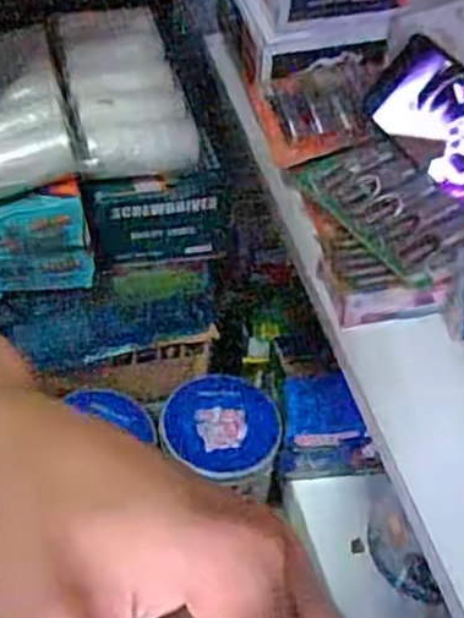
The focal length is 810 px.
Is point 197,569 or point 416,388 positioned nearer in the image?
point 197,569

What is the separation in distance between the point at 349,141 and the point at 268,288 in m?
0.157

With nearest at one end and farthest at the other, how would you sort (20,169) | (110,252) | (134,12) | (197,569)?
(197,569) < (20,169) < (110,252) < (134,12)

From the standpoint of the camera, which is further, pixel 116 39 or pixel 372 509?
pixel 372 509

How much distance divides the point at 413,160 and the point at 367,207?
0.058 metres

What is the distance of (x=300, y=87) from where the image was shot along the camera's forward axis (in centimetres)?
70.1

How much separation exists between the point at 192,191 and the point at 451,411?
0.865 ft

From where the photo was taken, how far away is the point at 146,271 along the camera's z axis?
715mm

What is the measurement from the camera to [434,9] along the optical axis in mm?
712

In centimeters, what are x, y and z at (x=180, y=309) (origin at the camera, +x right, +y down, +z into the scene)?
(-4.9, 0.0, 75.5)

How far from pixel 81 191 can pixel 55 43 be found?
7.40 inches

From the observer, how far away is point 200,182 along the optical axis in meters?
0.662

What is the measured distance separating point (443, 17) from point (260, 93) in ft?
0.567

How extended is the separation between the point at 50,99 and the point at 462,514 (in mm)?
469

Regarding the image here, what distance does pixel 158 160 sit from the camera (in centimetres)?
65.0

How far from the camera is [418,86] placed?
0.643m

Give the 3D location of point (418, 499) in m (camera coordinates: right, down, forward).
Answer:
(0.143, 0.148, 0.654)

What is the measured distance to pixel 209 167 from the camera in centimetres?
66.7

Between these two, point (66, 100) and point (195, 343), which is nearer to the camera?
point (66, 100)

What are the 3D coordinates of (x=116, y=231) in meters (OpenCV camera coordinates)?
(-0.096, -0.064, 0.669)

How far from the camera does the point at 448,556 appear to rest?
65.0 cm

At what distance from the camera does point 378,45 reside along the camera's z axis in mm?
723

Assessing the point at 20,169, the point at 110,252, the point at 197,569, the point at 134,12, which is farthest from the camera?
the point at 134,12
